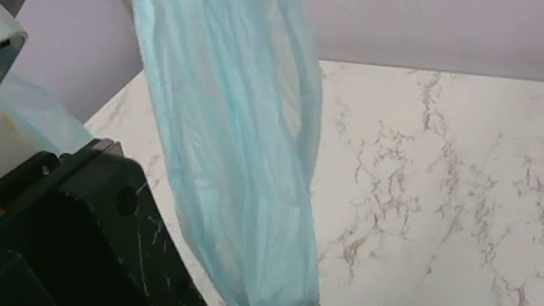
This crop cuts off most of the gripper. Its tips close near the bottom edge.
the plastic bag at pixel <227, 48> horizontal offset from tool tip: left: 0.8 centimetres
